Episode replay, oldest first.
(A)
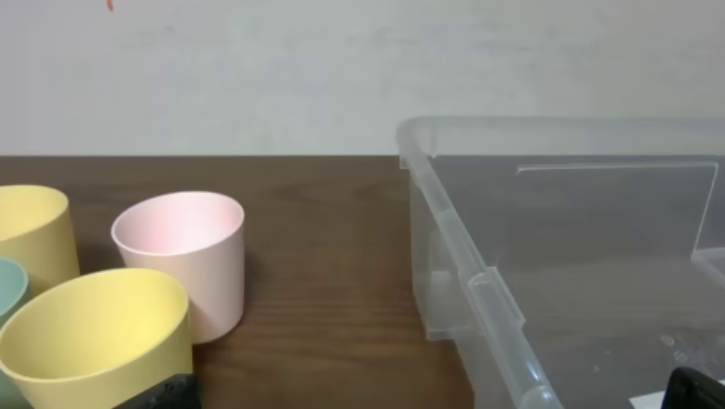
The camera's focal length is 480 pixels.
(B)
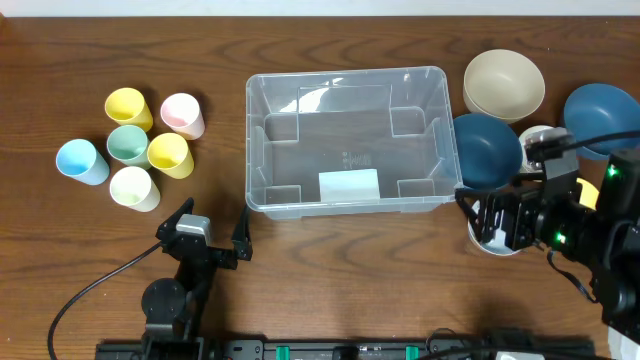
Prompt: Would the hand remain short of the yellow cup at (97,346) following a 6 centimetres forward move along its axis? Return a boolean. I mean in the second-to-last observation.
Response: true

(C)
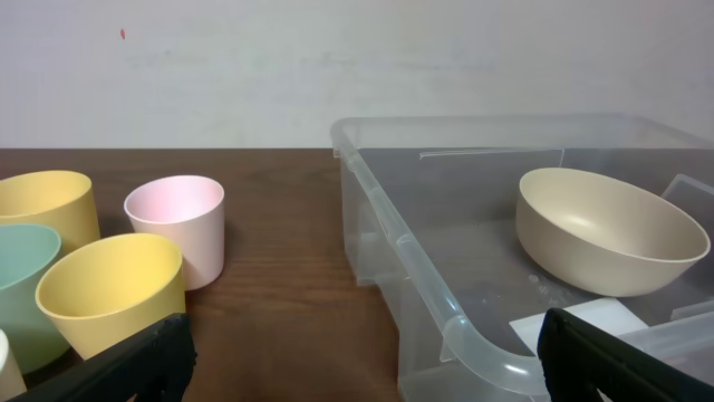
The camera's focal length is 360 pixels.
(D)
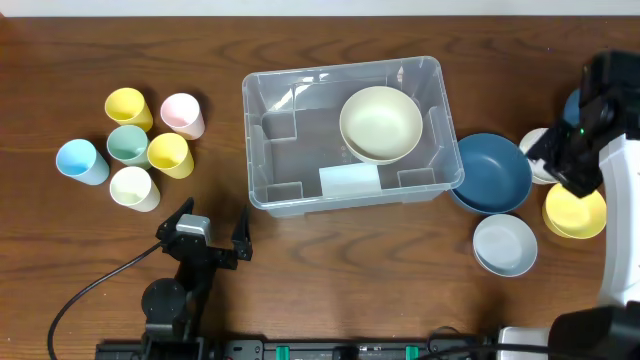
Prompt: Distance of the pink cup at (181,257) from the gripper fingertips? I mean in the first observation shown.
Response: 23.0 centimetres

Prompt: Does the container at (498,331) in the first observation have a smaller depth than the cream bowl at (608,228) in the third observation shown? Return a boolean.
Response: true

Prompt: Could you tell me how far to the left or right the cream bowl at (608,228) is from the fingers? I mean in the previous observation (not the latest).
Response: right: 26.9 centimetres

